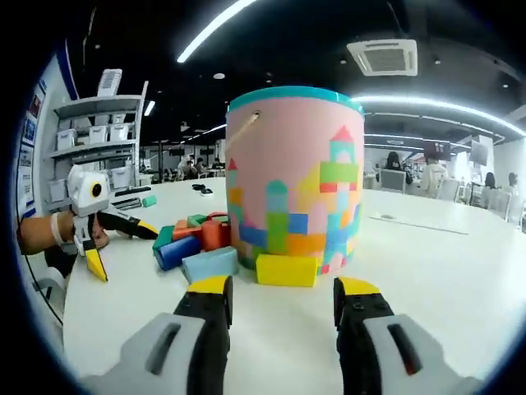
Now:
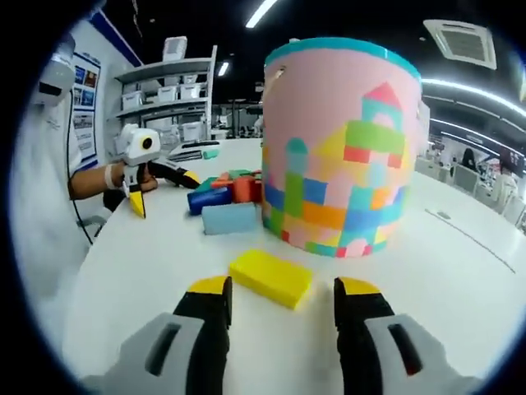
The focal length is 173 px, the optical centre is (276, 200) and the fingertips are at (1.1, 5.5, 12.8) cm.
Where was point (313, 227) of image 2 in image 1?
[299, 254]
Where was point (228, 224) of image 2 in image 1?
[210, 272]
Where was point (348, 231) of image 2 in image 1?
[329, 250]
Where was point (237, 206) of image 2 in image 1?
[216, 253]
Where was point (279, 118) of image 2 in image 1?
[256, 162]
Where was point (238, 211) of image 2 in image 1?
[219, 257]
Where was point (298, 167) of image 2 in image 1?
[280, 205]
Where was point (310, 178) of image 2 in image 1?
[292, 213]
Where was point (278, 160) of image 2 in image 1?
[256, 201]
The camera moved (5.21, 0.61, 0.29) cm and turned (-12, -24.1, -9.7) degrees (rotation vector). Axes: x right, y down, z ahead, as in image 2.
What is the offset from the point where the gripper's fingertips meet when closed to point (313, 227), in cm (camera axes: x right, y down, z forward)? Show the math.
Same point in image 1: (299, 254)
Lens distortion: small
With the camera's turn undone = (299, 254) rotated by (12, 24.1, 9.7) degrees = (371, 231)
Disparity in x = 371 - 313 = 58 px
Pixels from centre = 371 - 276 = 95 px
Depth = (focal length × move right - pixels from centre × move ahead) / disparity = (173 × 5.21 - 95 × 0.29) / 58 = (901.33 - 27.55) / 58 = 873.78 / 58 = 15.1 cm
Right of the camera = (x - centre x) × depth / focal length = (313 - 276) × 15.1 / 173 = 3.2 cm
Down from the camera = (y - centre y) × depth / focal length = (227 - 200) × 15.1 / 173 = 2.4 cm
From the fingertips = (right, down, depth) - fingertips = (3.2, 2.4, 15.1) - (1.1, 5.5, 12.8) = (2.1, -3.1, 2.3) cm
Would closing now pinch that exact spot? no
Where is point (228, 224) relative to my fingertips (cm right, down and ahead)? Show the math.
Same point in image 1: (210, 272)
Lens distortion: too large to triangulate
Depth ≈ 18.1 cm
Right of the camera ≈ -5.2 cm
Down from the camera ≈ 2.6 cm
From the fingertips = (right, down, depth) - fingertips = (-5.2, 2.6, 18.1) - (1.1, 5.5, 12.8) = (-6.3, -2.9, 5.3) cm
Would closing now pinch that exact spot? no
